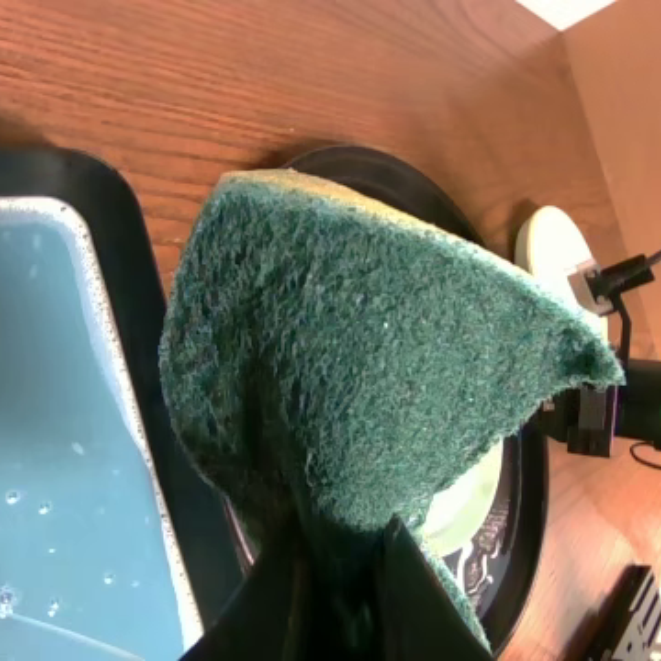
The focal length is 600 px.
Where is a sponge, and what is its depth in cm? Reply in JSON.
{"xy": [369, 347], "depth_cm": 8.4}
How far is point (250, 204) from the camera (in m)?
0.085
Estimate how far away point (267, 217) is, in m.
0.084
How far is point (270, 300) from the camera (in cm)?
8.5
